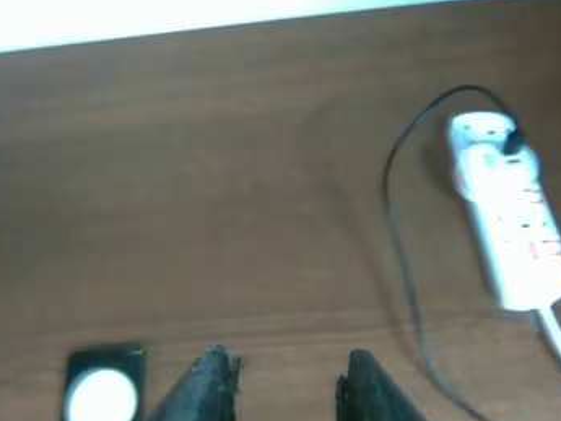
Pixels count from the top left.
[request] From the camera, how far is point (86, 160)? Use a full sentence.
[reply] From the viewpoint of this photo, point (86, 160) is 57.9 centimeters away.
[request] Would you say point (301, 108) sits under 40 centimeters away from the camera? True or false?
[reply] False.
[request] Give me the range from the camera to point (282, 2). Use a full sentence.
[reply] Measured from the camera, point (282, 2) is 64.6 centimeters away.
[request] Give the depth of point (558, 46) relative to the camera. Use a full sentence.
[reply] The z-distance from the camera to point (558, 46) is 62.2 centimeters.
[request] Could you tell me how far apart point (282, 2) and point (558, 46) really are? Use a full sentence.
[reply] As the crow flies, point (282, 2) to point (558, 46) is 34.3 centimeters.
[request] How far off is point (191, 200) from whoever took this picture? Use a full sentence.
[reply] Along the camera's viewing axis, point (191, 200) is 54.8 centimeters out.
[request] Checking: how far is point (26, 147) from my camera right now? Use a full sentence.
[reply] Point (26, 147) lies at roughly 59.2 centimeters from the camera.
